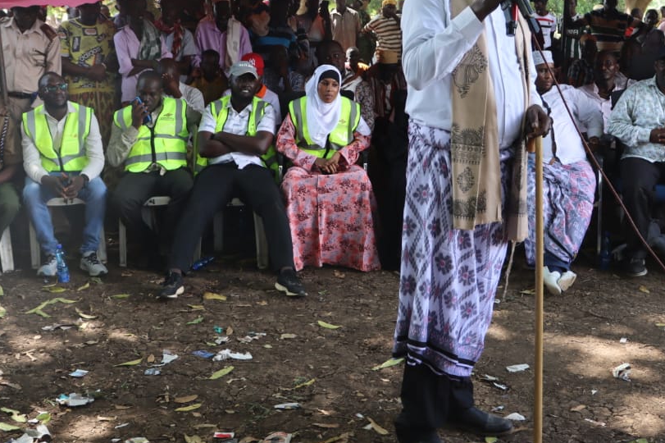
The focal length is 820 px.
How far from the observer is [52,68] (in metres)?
7.14

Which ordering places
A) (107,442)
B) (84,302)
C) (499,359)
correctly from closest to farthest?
1. (107,442)
2. (499,359)
3. (84,302)

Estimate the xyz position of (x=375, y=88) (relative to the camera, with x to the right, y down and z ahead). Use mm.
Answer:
(369, -1154, 7039)

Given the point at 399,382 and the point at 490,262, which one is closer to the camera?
the point at 490,262

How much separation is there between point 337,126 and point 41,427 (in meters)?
3.44

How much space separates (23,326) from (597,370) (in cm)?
341

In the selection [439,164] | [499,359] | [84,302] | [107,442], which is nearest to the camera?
[439,164]

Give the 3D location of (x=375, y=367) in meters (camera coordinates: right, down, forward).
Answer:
(0.23, 0.77, 4.42)

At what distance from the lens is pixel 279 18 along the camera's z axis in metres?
8.78

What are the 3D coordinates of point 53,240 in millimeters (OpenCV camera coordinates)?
(-2098, 143, 6180)

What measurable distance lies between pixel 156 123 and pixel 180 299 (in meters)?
1.58

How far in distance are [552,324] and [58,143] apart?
12.8 ft

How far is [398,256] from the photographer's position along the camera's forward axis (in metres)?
6.28

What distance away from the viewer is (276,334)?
4.97m

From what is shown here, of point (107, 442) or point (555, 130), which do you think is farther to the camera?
point (555, 130)

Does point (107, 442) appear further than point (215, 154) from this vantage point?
No

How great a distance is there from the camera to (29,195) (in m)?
6.19

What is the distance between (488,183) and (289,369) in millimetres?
1913

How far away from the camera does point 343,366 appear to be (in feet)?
14.6

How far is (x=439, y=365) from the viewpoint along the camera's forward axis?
125 inches

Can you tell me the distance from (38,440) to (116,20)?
4884 millimetres

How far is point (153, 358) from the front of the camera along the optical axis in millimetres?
4594

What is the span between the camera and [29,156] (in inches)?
247
